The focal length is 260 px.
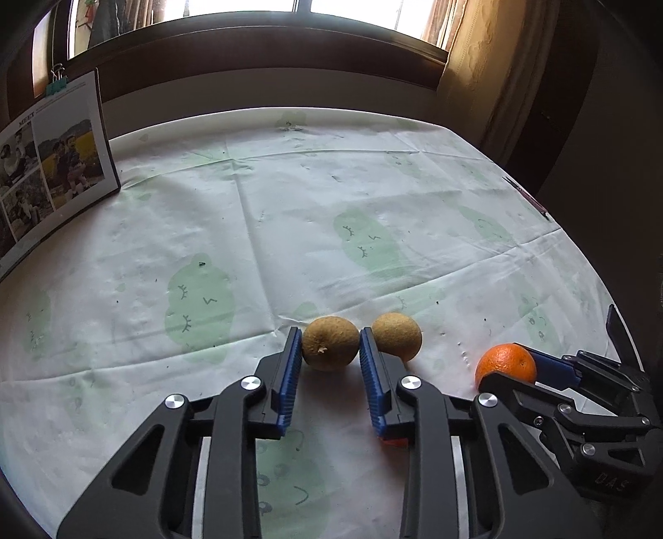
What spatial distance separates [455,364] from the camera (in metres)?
0.132

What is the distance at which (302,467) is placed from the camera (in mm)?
90

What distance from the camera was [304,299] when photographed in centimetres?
14.7

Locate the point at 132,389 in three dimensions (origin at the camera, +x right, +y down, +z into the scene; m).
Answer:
(-0.104, 0.062, 0.093)

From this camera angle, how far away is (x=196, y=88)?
0.403 metres

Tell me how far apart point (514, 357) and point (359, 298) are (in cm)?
9.8

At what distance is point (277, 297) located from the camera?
14.5 cm

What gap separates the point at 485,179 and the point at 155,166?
44.4cm

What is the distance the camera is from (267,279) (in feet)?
0.499

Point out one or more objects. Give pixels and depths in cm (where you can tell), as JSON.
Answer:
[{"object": "counter", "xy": [290, 199], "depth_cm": 20.2}, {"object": "orange", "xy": [506, 364], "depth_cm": 10.3}, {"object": "photo board", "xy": [50, 162]}, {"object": "brown fruit", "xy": [330, 347], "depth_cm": 10.9}]

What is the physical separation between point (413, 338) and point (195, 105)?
0.624 m

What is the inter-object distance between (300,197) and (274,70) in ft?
1.613

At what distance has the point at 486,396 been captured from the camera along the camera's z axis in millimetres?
66

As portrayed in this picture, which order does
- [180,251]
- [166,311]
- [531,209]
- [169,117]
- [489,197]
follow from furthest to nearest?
1. [169,117]
2. [531,209]
3. [489,197]
4. [180,251]
5. [166,311]

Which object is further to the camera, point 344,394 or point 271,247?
point 271,247

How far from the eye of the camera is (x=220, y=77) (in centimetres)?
41.2

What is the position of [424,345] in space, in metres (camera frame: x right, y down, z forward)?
(0.056, 0.044, 0.138)

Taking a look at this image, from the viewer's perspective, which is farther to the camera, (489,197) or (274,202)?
(489,197)
